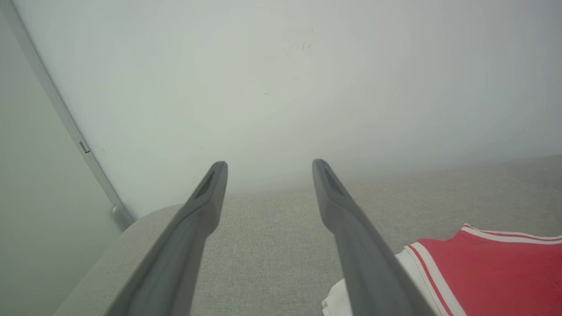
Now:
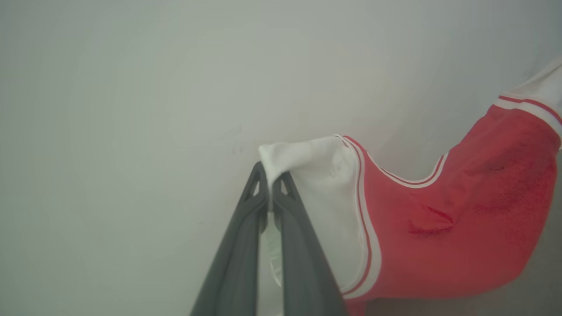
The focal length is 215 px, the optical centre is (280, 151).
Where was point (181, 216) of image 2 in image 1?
[244, 96]
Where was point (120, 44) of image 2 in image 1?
out of view
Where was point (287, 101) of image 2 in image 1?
[332, 26]
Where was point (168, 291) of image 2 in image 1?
[221, 155]
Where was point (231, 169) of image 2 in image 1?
[284, 69]
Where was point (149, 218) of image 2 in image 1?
[225, 92]
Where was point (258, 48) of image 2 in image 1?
out of view
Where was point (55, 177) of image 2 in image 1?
[181, 48]
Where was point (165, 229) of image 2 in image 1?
[232, 104]
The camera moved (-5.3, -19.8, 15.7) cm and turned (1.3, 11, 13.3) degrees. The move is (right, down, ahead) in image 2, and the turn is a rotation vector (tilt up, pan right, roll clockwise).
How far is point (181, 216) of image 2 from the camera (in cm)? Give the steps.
In image 1: (244, 96)
Lens distortion: small
Corrected for the turn = (244, 96) rotated by (-1.3, -11, -13.3) degrees = (188, 113)
Shift in y = 113 - 216 = -103 px
Pixels from centre = 113 - 151 = -38 px
Depth = (focal length * move down - pixels from centre * move ahead) / shift = (215 * (-19.8) - (-38) * 15.7) / (-103) = (-4257 - (-596.6)) / (-103) = -3660.4 / (-103) = 35.5 cm
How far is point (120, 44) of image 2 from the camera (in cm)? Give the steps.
In image 1: out of view, so can't triangulate
Depth ~ 25.6 cm
